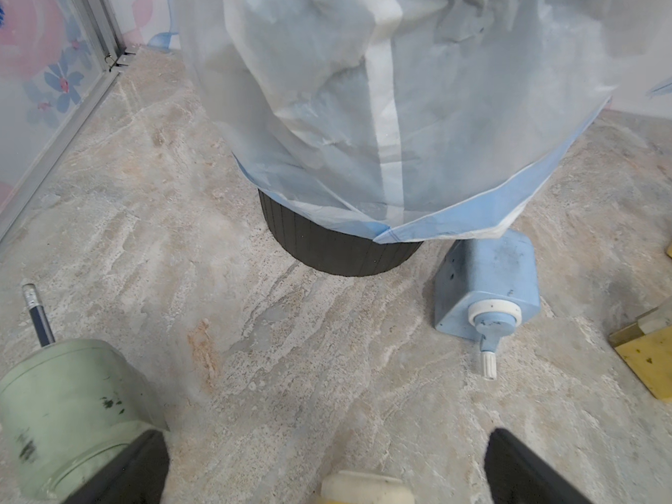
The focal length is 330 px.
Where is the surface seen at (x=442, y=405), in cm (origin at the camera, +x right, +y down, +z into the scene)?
(8.5, 11.5, 27.1)

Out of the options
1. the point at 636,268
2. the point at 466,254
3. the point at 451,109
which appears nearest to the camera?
the point at 451,109

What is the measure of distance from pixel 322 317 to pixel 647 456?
276 millimetres

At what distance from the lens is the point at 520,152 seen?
15.6 cm

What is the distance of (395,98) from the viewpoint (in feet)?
0.475

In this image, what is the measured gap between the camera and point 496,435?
91 mm

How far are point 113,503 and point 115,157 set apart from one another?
0.385 m

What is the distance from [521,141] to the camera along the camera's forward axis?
0.500ft

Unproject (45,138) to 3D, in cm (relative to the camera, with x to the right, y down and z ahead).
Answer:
(-37.2, -13.6, 41.7)

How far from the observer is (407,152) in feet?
0.552

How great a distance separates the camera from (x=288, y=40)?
0.345 ft

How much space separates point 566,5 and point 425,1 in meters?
0.053

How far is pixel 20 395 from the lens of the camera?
0.162m

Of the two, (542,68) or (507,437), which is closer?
(507,437)

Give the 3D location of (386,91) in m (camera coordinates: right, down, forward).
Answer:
(0.021, -0.063, 0.140)

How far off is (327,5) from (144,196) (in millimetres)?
315

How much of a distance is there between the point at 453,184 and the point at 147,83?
1.456ft

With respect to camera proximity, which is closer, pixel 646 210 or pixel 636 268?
pixel 636 268

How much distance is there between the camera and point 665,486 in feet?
0.857

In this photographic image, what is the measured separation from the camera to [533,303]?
9.46 inches

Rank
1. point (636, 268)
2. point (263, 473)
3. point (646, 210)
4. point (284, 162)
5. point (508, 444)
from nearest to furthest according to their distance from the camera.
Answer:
point (508, 444), point (284, 162), point (263, 473), point (636, 268), point (646, 210)

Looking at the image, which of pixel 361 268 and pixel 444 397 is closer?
pixel 444 397

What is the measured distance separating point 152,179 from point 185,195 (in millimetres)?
42
